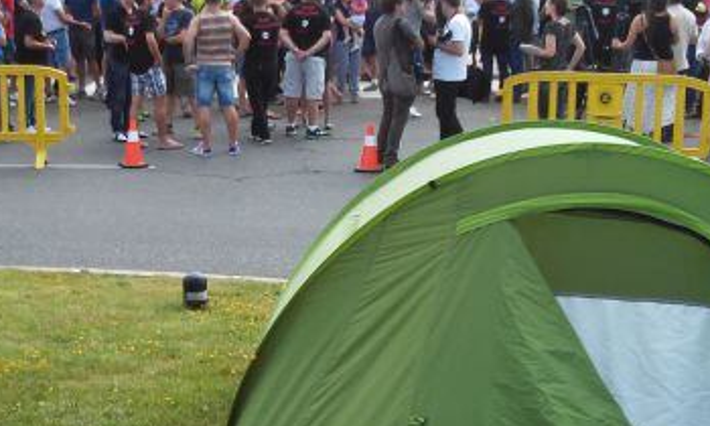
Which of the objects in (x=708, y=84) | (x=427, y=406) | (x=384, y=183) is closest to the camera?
(x=427, y=406)

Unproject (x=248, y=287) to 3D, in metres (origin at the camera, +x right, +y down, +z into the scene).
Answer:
(-0.74, 0.51, 9.80)

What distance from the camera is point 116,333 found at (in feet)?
28.3

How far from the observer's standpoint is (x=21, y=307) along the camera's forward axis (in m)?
9.16

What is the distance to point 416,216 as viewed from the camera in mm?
5567

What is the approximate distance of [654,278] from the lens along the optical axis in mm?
5910

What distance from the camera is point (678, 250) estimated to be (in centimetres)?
593

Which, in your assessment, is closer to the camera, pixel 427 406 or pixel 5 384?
pixel 427 406

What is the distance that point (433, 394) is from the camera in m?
5.33

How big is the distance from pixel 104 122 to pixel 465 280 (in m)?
12.9

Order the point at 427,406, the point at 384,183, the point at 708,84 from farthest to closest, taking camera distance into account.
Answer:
the point at 708,84 → the point at 384,183 → the point at 427,406

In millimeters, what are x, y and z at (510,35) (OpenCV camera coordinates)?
(1981, -2282, 18535)

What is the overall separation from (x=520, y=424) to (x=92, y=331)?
4039 mm

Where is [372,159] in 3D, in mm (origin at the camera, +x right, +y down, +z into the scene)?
(168, -539, 14294)

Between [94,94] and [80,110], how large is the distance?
1.45 meters

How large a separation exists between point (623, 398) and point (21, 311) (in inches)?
183

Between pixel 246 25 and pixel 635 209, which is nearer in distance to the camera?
pixel 635 209

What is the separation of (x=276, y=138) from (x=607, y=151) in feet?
36.5

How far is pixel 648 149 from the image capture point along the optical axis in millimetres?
5529

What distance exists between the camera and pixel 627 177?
5.50m

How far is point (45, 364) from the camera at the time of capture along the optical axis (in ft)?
26.1

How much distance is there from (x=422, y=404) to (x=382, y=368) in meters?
0.22

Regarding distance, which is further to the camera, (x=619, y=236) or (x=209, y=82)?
(x=209, y=82)
